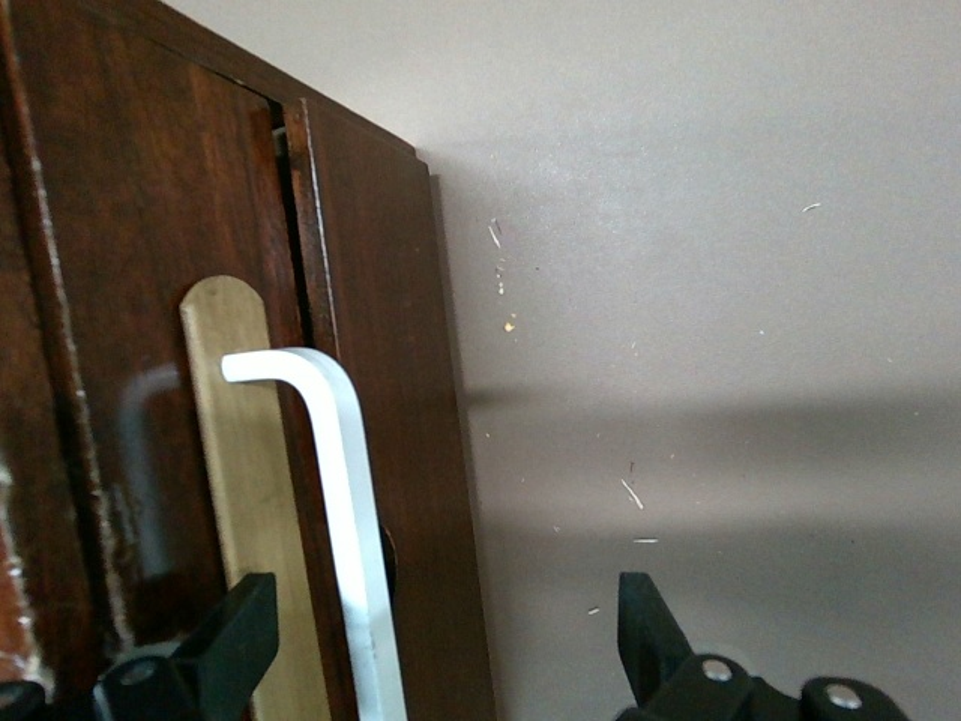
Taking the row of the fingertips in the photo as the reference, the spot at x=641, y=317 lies above it.
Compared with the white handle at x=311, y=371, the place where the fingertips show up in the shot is lower.
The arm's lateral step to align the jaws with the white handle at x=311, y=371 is 3 cm to the left.
